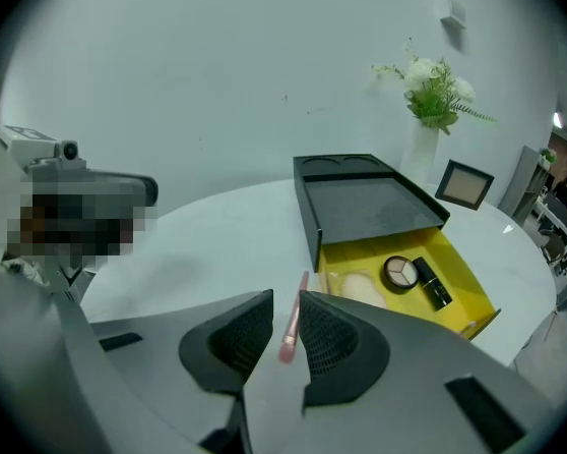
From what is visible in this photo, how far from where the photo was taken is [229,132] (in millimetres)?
352

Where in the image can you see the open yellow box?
(462,277)

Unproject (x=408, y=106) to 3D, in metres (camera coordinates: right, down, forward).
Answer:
(0.268, -0.255, 0.215)

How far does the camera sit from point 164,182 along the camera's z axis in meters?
0.42

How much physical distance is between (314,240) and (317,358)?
12.1 centimetres

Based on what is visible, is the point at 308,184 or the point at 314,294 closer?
the point at 314,294

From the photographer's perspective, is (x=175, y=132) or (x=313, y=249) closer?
(x=313, y=249)

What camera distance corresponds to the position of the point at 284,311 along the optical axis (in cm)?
17.3

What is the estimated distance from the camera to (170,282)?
0.694 ft

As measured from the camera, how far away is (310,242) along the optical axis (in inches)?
8.42

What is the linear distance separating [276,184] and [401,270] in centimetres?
34.2

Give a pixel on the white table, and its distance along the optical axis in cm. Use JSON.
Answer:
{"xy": [207, 235], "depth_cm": 28.3}

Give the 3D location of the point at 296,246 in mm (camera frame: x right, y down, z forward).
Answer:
(20, 32, 246)

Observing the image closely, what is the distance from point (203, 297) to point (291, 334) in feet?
0.42

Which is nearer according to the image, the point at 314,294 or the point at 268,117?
the point at 314,294

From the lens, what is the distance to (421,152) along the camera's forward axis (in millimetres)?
244

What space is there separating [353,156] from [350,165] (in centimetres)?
5.9

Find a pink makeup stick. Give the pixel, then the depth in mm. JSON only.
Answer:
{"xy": [293, 336], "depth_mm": 149}

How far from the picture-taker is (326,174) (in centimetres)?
26.3

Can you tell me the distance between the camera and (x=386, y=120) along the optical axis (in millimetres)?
317
